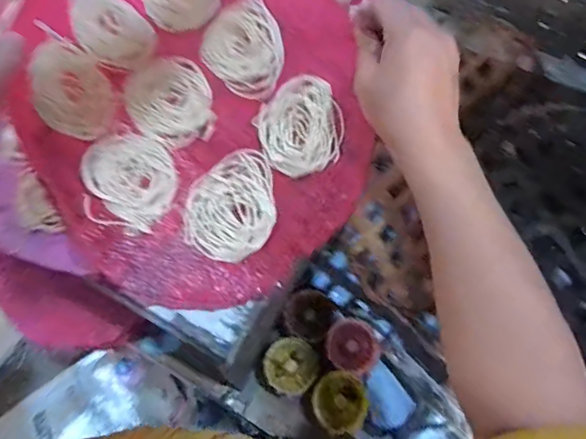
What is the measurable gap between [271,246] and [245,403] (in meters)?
0.311

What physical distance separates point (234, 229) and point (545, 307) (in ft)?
0.763

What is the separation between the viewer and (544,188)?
549 millimetres

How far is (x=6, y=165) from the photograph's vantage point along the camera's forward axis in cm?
48.7

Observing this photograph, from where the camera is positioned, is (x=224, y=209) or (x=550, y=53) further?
(x=550, y=53)

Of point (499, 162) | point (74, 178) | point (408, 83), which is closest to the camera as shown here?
point (408, 83)

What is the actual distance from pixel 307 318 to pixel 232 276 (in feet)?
0.836

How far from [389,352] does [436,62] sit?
429 mm

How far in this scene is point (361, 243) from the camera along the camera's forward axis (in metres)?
0.546

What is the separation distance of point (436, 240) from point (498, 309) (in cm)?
5.5

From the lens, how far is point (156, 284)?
0.395m

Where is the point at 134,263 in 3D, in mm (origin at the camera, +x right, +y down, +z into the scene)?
(-123, 32, 386)

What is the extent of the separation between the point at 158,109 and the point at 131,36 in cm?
7.3

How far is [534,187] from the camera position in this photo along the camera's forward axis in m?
0.549

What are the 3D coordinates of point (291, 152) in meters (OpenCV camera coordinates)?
(-0.001, -0.057, 0.394)

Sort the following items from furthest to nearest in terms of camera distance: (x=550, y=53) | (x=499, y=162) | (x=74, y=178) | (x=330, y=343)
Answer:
(x=550, y=53) → (x=330, y=343) → (x=499, y=162) → (x=74, y=178)

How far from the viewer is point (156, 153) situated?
416 mm

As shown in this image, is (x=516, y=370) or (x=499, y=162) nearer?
(x=516, y=370)

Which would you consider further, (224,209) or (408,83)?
(224,209)

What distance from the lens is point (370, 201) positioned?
0.527 metres

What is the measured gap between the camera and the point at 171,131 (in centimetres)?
42.2

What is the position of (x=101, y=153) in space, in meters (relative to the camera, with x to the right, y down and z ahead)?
(-0.156, -0.056, 0.391)

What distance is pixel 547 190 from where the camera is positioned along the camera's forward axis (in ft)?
1.797
